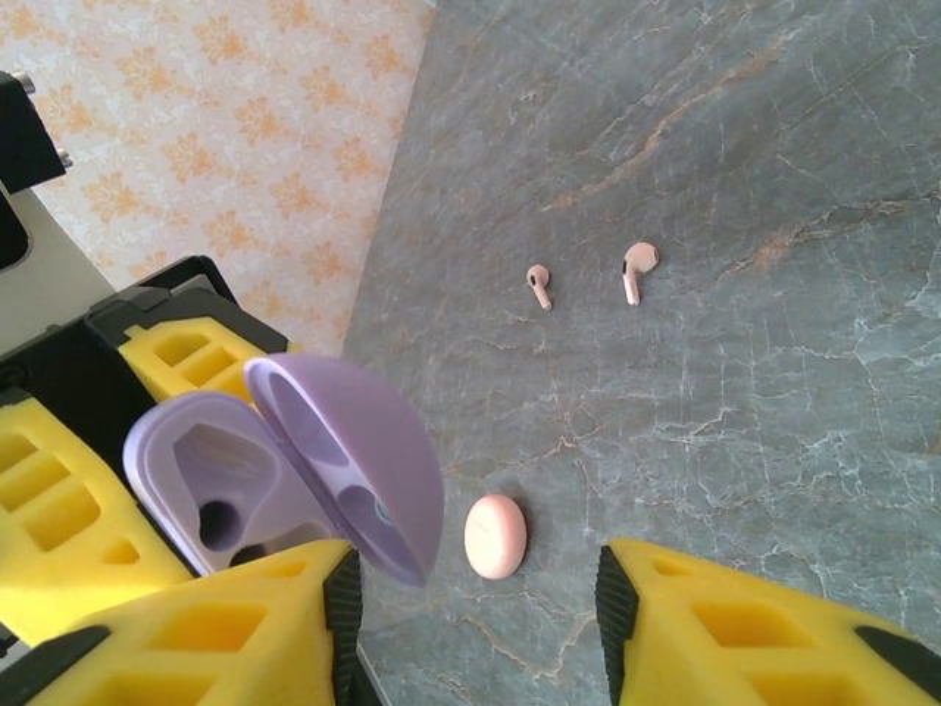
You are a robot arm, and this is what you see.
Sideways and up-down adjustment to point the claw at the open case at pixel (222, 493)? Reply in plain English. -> 4.1 centimeters left and 1.1 centimeters up, then it's aligned.
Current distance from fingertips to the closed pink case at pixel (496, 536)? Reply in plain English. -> Around 25.5 centimeters to the closed pink case at pixel (496, 536).
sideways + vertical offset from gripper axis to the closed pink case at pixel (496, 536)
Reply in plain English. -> The in-plane displacement from the gripper axis to the closed pink case at pixel (496, 536) amounts to 1.1 centimeters right and 17.4 centimeters down.
